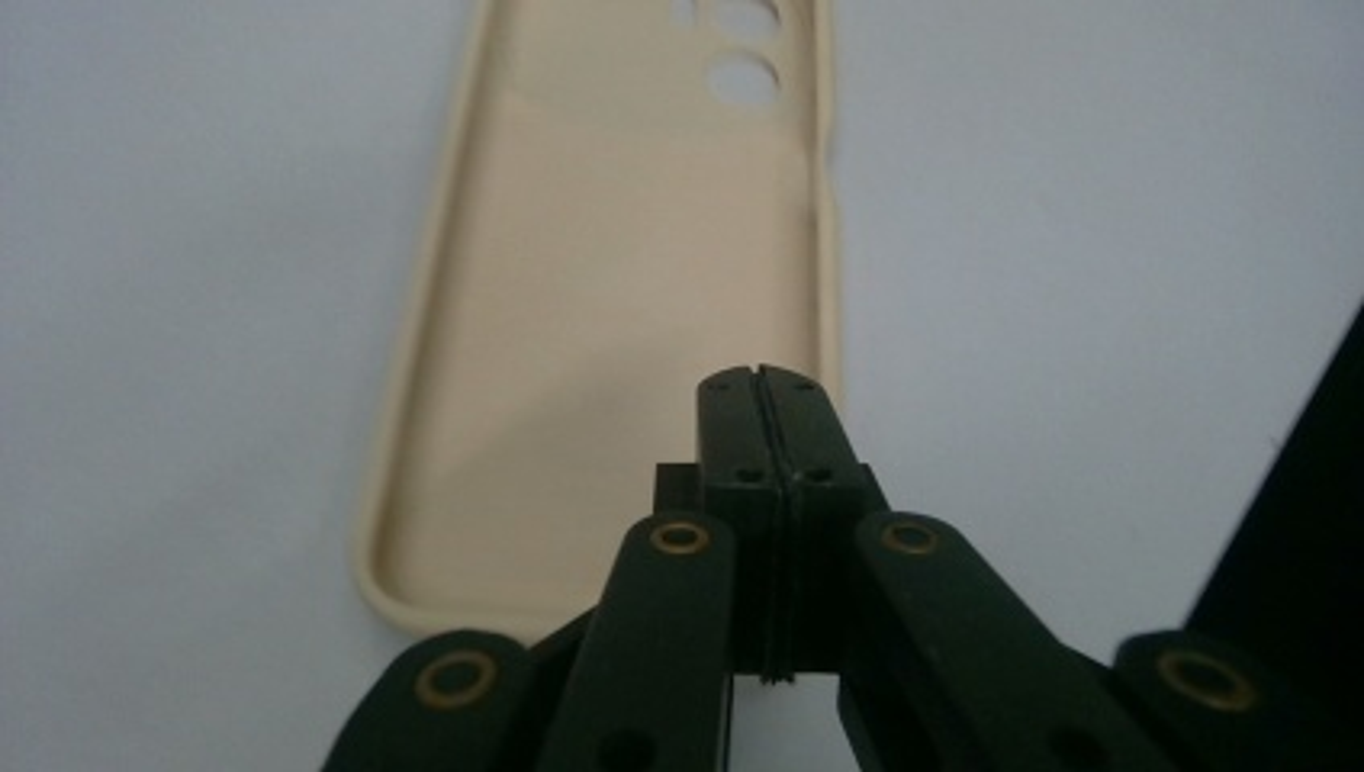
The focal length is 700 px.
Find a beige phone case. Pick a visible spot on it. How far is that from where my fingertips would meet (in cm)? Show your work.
Where the fingertips would meet: pixel (742, 432), depth ~ 11.4 cm
Beige phone case: pixel (628, 268), depth ~ 14.8 cm
Forward = object depth - fingertip depth = 14.8 - 11.4 = 3.4 cm
Right of the fingertips ~ -2.1 cm
Down from the fingertips ~ -3.2 cm
Straight-line distance = sqrt(forward**2 + right**2 + down**2) = sqrt(3.4**2 + (-2.1)**2 + (-3.2)**2) = 5.1 cm
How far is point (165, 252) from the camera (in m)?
0.14
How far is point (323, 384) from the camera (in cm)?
13.1
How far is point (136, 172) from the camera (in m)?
0.14
